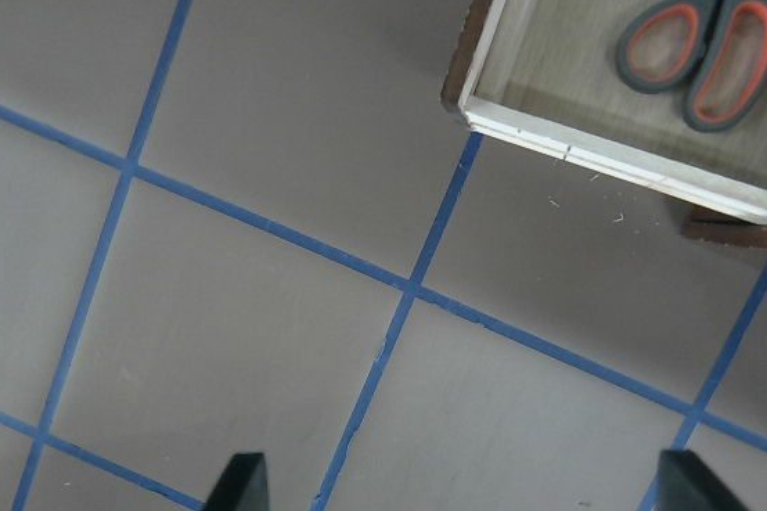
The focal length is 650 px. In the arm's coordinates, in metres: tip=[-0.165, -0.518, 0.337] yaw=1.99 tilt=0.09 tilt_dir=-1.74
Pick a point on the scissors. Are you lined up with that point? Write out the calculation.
Scissors: at (719, 25)
Where the gripper would land: (473, 283)
Gap right in the image: about 0.122 m
Gap up in the image: about 0.145 m
Image right, in the arm's axes = (cos(yaw), sin(yaw)) = (cos(1.99), sin(1.99)) = (-0.407, 0.913)
Image up, in the arm's axes = (-sin(yaw), cos(yaw)) = (-0.913, -0.407)
Move = gap right * image right + gap up * image up = 0.122 * (-0.407, 0.913) + 0.145 * (-0.913, -0.407) = (-0.182, 0.052) m
Goal = tip + move = (-0.165, -0.518) + (-0.182, 0.052) = (-0.347, -0.466) m
Distance to move = sqrt((-0.182)^2 + 0.052^2) = 0.189 m
Lined up (within 0.02 m)? 0.189 >= 0.02, so no
